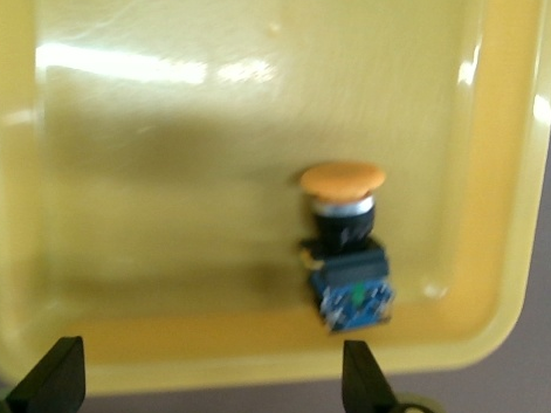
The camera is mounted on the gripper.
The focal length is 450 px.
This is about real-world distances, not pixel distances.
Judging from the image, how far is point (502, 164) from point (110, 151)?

Roughly 19.5 cm

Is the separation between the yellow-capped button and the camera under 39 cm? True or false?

True

